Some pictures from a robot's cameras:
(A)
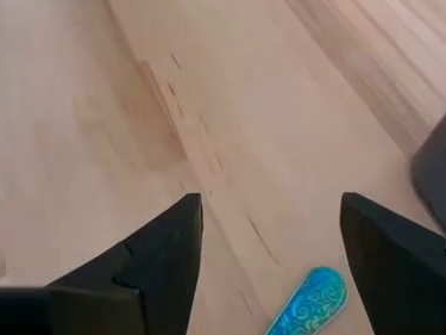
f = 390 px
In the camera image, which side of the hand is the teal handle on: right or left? right
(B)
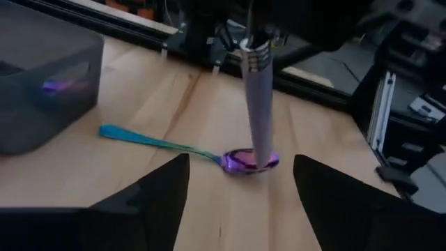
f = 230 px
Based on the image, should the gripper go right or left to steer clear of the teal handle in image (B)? right
